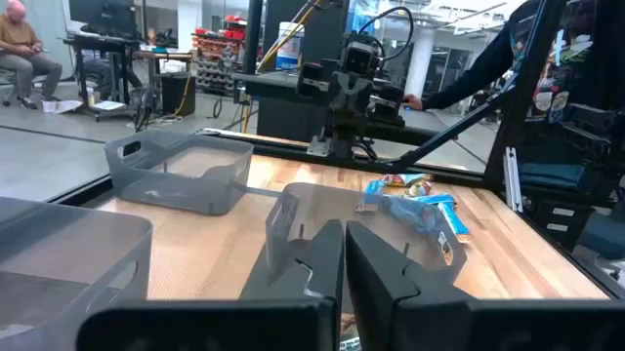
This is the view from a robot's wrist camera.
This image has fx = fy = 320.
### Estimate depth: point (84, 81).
136 in or so.

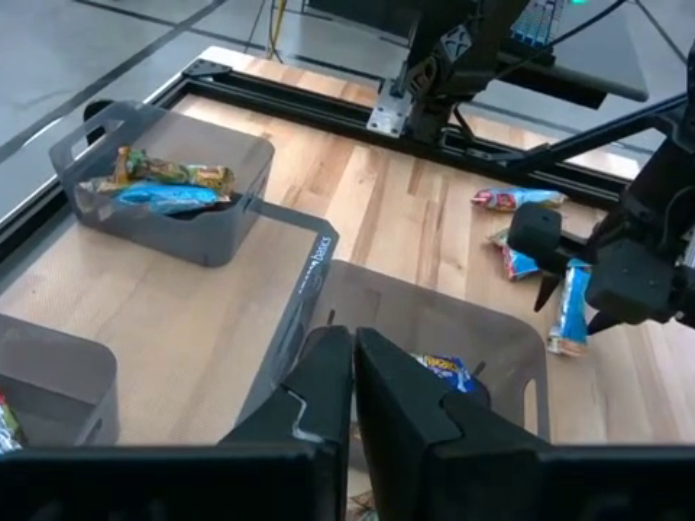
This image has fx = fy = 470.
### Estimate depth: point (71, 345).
12 in or so.

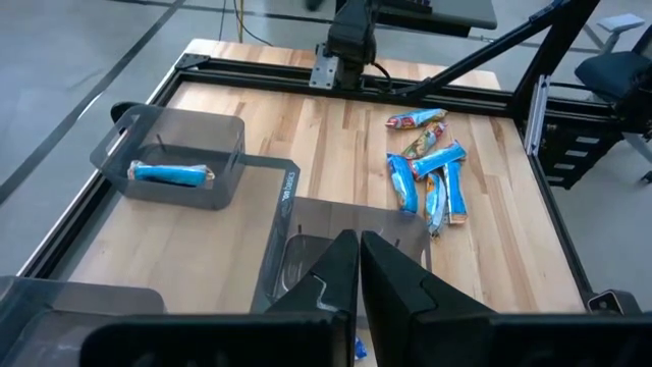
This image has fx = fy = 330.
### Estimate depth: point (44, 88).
80 in or so.

